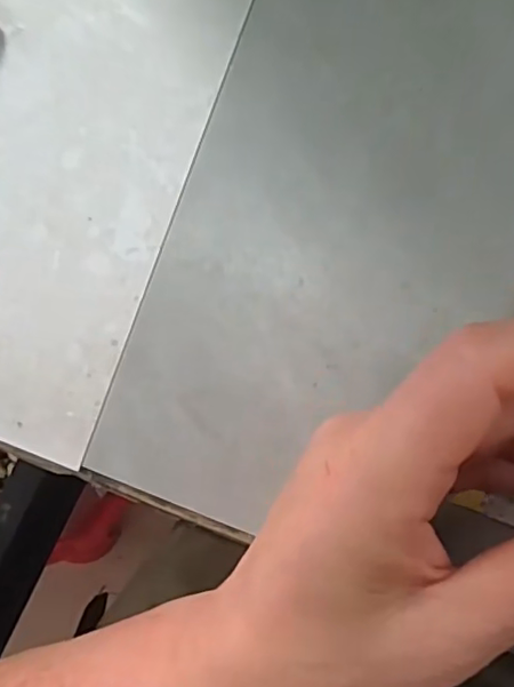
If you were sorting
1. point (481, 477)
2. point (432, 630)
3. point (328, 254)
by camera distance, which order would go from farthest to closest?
point (328, 254) > point (481, 477) > point (432, 630)

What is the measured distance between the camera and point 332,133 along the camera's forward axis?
0.226 meters

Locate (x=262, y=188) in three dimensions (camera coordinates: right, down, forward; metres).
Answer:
(0.002, -0.052, 0.228)

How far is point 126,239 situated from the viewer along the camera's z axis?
234 millimetres

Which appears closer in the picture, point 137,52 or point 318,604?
point 318,604

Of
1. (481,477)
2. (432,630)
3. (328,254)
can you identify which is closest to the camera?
(432,630)

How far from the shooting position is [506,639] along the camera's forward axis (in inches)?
5.91

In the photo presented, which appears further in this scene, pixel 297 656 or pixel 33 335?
pixel 33 335

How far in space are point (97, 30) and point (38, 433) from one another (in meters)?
0.145

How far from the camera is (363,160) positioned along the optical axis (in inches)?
8.85

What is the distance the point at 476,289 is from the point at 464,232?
0.019 meters

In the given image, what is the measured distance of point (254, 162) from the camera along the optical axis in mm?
229

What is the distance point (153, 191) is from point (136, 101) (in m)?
0.032

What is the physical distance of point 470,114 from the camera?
0.723ft

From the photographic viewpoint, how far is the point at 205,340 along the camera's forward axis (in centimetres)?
22.6

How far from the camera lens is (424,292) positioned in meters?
0.220

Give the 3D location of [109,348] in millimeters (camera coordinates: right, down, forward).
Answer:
(-52, 2, 231)

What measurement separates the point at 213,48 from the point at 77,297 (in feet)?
0.324

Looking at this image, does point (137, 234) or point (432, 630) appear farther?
point (137, 234)

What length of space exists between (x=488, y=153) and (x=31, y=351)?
0.169 metres

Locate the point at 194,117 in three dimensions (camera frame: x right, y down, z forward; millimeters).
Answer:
(-22, -78, 234)

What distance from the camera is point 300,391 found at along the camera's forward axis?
221 millimetres

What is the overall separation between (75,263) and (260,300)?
68 mm
